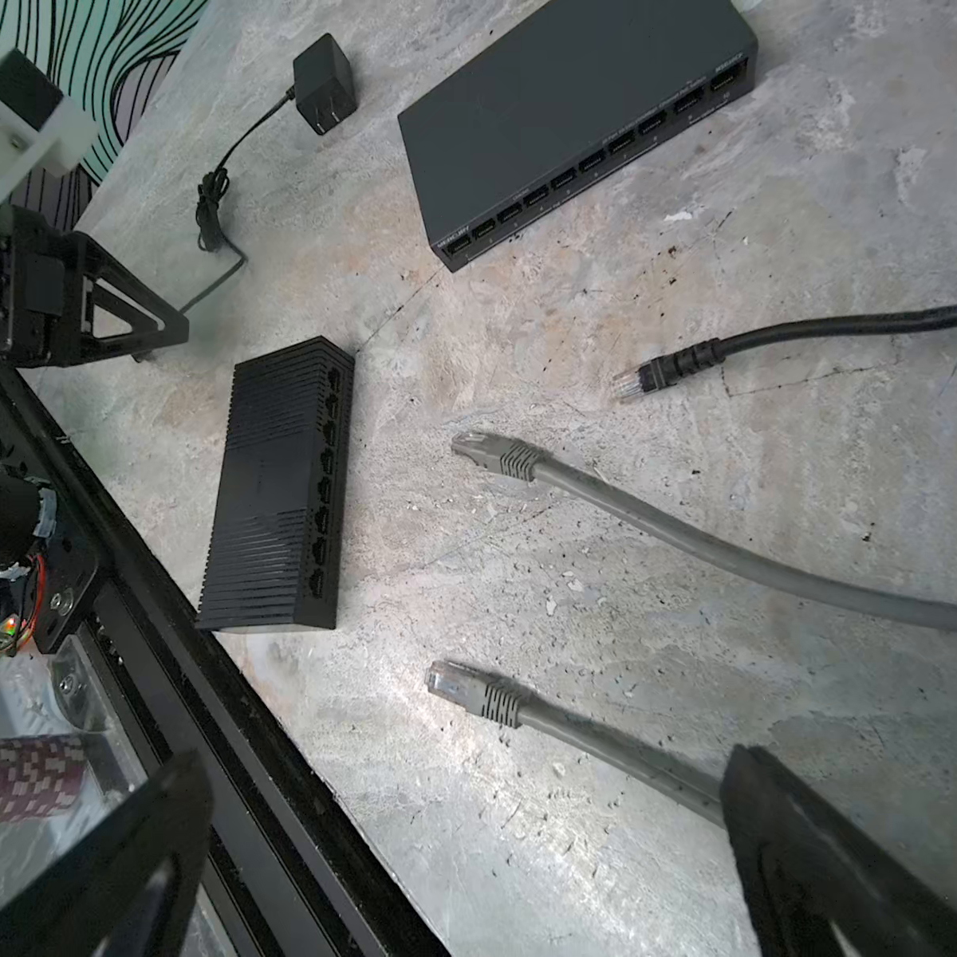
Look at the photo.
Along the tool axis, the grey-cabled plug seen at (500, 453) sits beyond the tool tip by 14.9 cm.
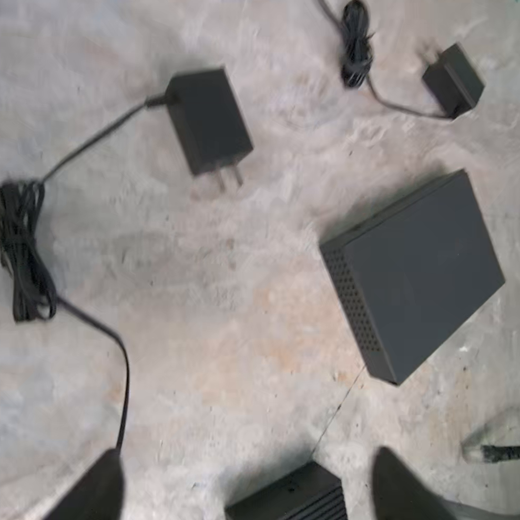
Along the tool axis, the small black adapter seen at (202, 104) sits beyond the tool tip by 15.5 cm.
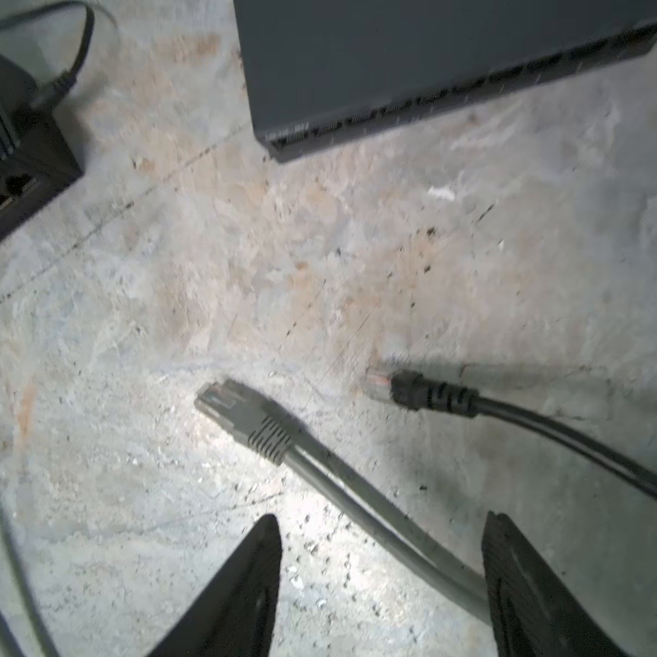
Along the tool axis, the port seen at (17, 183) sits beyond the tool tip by 11.8 cm.
